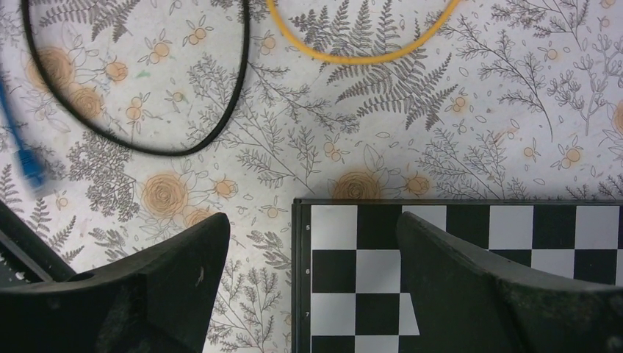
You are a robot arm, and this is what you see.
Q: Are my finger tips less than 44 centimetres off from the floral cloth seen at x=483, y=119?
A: Yes.
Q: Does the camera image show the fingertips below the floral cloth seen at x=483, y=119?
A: Yes.
